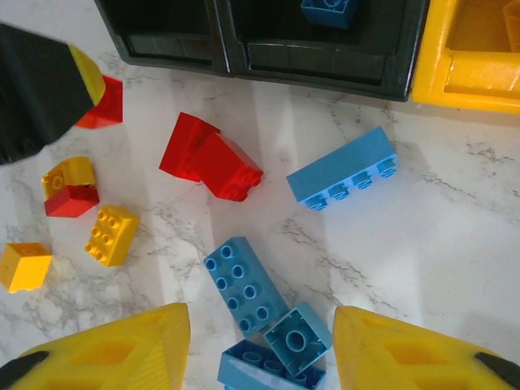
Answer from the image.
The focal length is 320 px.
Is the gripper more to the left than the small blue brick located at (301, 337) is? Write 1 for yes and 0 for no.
1
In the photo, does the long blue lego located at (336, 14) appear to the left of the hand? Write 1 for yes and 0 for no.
0
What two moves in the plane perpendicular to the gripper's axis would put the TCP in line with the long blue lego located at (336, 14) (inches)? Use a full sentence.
The gripper should go 1.9 in to the right and 3.7 in up.
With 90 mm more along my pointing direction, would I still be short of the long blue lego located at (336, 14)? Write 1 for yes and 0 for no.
1
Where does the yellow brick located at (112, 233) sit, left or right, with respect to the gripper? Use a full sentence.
To center on the yellow brick located at (112, 233), the arm must translate left.
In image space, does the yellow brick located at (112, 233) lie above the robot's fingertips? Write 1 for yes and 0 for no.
1.
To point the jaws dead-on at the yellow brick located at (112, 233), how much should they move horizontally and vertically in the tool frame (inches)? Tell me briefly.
Shift 5.2 in to the left and 2.9 in down.
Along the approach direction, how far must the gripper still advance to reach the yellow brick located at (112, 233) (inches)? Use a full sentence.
The along-axis distance from the fingertips to the yellow brick located at (112, 233) works out to 6.7 in.
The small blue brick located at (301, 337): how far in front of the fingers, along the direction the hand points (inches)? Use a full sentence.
To be level with the small blue brick located at (301, 337), the gripper must still advance 3.0 in.
